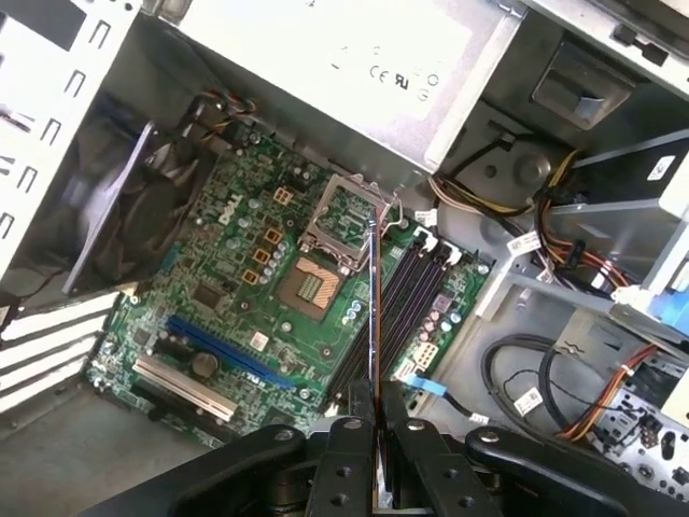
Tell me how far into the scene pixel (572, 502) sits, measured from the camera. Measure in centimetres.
Depth: 8.8 centimetres.

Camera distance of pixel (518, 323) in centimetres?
Its depth is about 34.9 centimetres.

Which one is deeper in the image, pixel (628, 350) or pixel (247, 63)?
Pixel (628, 350) is farther.

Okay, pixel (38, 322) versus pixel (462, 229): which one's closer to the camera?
That would be pixel (38, 322).

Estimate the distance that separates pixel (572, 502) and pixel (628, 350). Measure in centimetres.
Looks like 25.5 centimetres.

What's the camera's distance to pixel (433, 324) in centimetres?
About 32.6 centimetres from the camera.

